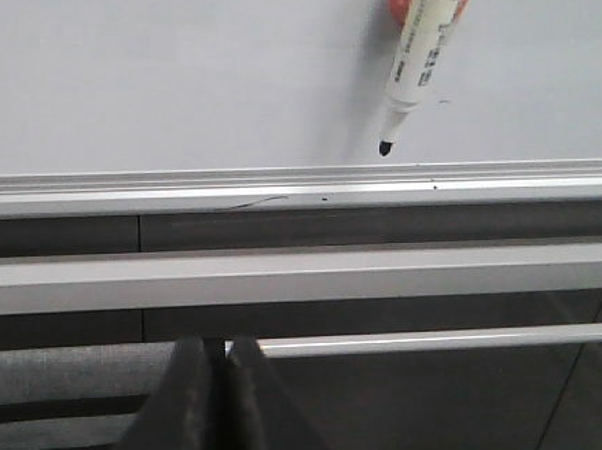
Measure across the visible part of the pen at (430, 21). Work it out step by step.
True span ≈ 1.5 cm
Edges: (408, 14), (450, 28)
Apparent span = √((450 - 408)² + (28 - 14)²) = 44 px
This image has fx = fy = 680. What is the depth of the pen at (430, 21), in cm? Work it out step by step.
Distance = focal length · true span / apparent span = 680 · 1.5 / 44 = 23.2 cm
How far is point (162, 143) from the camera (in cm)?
27.9
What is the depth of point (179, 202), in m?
0.29
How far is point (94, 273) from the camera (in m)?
0.31
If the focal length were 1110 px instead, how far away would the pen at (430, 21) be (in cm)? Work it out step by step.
Distance = focal length · true span / apparent span = 1110 · 1.5 / 44 = 37.8 cm
